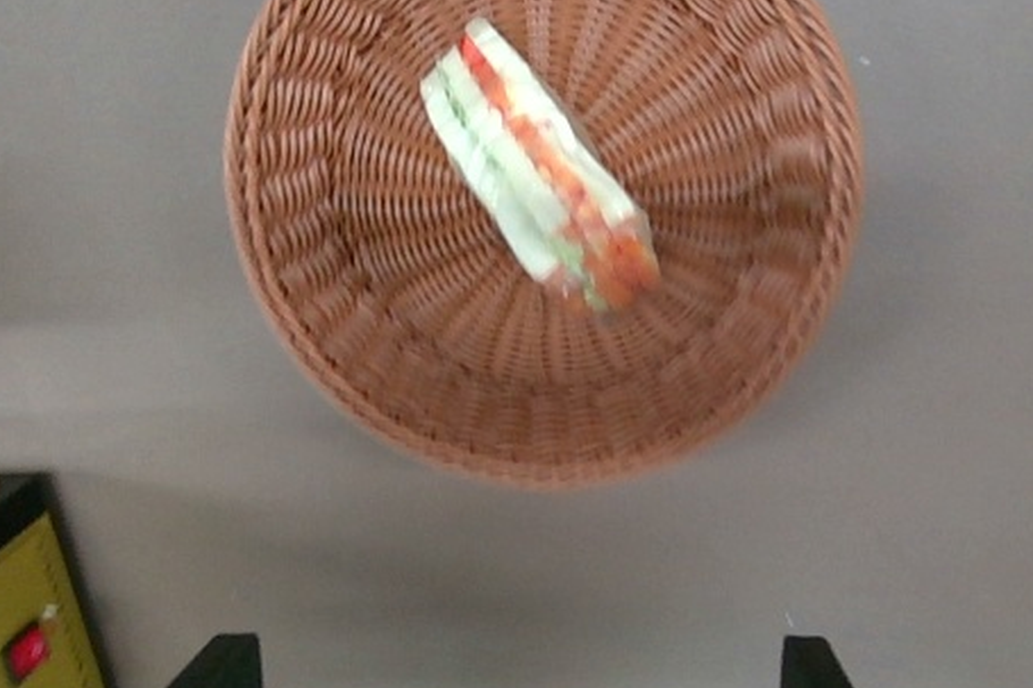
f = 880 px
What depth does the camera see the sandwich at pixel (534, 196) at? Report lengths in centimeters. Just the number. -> 34.6
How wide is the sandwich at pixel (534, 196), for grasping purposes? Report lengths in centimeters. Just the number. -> 4.8
